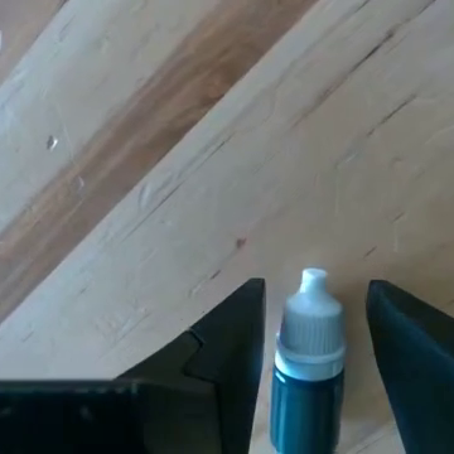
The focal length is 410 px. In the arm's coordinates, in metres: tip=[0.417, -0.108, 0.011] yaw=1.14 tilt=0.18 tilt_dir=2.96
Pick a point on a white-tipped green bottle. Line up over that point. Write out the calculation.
White-tipped green bottle: at (312, 344)
Spot straight below the gripper: (325, 301)
Gap right in the image ≈ -0.003 m
Gap up in the image ≈ -0.007 m
Image right, in the arm's axes = (cos(yaw), sin(yaw)) = (cos(1.14), sin(1.14)) = (0.418, 0.909)
Image up, in the arm's axes = (-sin(yaw), cos(yaw)) = (-0.909, 0.418)
Move = gap right × image right + gap up × image up = -0.003 × (0.418, 0.909) + (-0.007) × (-0.909, 0.418) = (0.005, -0.006) m
Goal = tip + move = (0.417, -0.108) + (0.005, -0.006) = (0.422, -0.114) m
Length of the move = √(0.005² + (-0.006)²) = 0.008 m
Lined up to begin with (within 0.02 m)? 0.008 < 0.02, so yes
